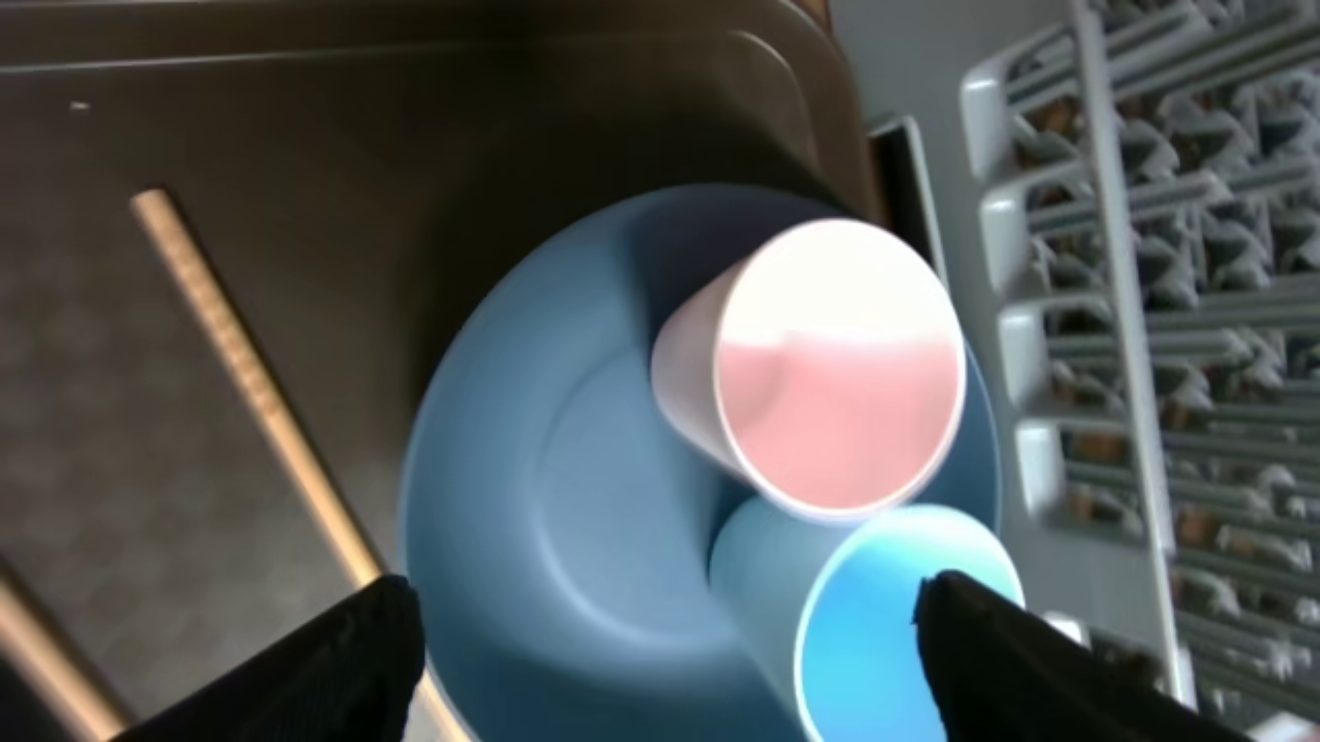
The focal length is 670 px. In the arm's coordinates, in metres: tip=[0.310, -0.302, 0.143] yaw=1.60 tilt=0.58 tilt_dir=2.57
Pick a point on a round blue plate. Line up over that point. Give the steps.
Round blue plate: pixel (566, 506)
Spot straight below the gripper: (518, 476)
Error right in the image ≈ 0.017 m
Error up in the image ≈ -0.011 m
Image right, in the arm's axes = (cos(yaw), sin(yaw)) = (cos(1.60), sin(1.60)) = (-0.029, 1.000)
Image up, in the arm's axes = (-sin(yaw), cos(yaw)) = (-1.000, -0.029)
Move = error right · image right + error up · image up = 0.017 · (-0.029, 1.000) + (-0.011) · (-1.000, -0.029) = (0.011, 0.017) m
New position = tip + move = (0.310, -0.302) + (0.011, 0.017) = (0.321, -0.285) m
Length of the move = √(0.011² + 0.017²) = 0.02025 m
Lined up to begin with (within 0.02 m)? 0.02025 ≥ 0.02, so no
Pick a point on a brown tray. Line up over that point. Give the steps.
Brown tray: pixel (378, 141)
Spot straight below the gripper: (518, 476)
Error right in the image ≈ -0.046 m
Error up in the image ≈ 0.108 m
Image right, in the arm's axes = (cos(yaw), sin(yaw)) = (cos(1.60), sin(1.60)) = (-0.029, 1.000)
Image up, in the arm's axes = (-sin(yaw), cos(yaw)) = (-1.000, -0.029)
Move = error right · image right + error up · image up = -0.046 · (-0.029, 1.000) + 0.108 · (-1.000, -0.029) = (-0.107, -0.049) m
New position = tip + move = (0.310, -0.302) + (-0.107, -0.049) = (0.203, -0.351) m
Length of the move = √((-0.107)² + (-0.049)²) = 0.118 m
Lined up to begin with (within 0.02 m)? 0.118 ≥ 0.02, so no
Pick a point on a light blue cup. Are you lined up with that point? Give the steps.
Light blue cup: pixel (813, 584)
Spot straight below the gripper: (518, 476)
Error right in the image ≈ 0.062 m
Error up in the image ≈ -0.019 m
Image right, in the arm's axes = (cos(yaw), sin(yaw)) = (cos(1.60), sin(1.60)) = (-0.029, 1.000)
Image up, in the arm's axes = (-sin(yaw), cos(yaw)) = (-1.000, -0.029)
Move = error right · image right + error up · image up = 0.062 · (-0.029, 1.000) + (-0.019) · (-1.000, -0.029) = (0.017, 0.063) m
New position = tip + move = (0.310, -0.302) + (0.017, 0.063) = (0.327, -0.239) m
Length of the move = √(0.017² + 0.063²) = 0.065 m
Lined up (within 0.02 m)? 0.065 ≥ 0.02, so no
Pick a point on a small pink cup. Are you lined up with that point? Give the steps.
Small pink cup: pixel (859, 440)
Spot straight below the gripper: (518, 476)
Error right in the image ≈ 0.084 m
Error up in the image ≈ 0.017 m
Image right, in the arm's axes = (cos(yaw), sin(yaw)) = (cos(1.60), sin(1.60)) = (-0.029, 1.000)
Image up, in the arm's axes = (-sin(yaw), cos(yaw)) = (-1.000, -0.029)
Move = error right · image right + error up · image up = 0.084 · (-0.029, 1.000) + 0.017 · (-1.000, -0.029) = (-0.019, 0.084) m
New position = tip + move = (0.310, -0.302) + (-0.019, 0.084) = (0.291, -0.218) m
Length of the move = √((-0.019)² + 0.084²) = 0.086 m
Lined up (within 0.02 m)? 0.086 ≥ 0.02, so no
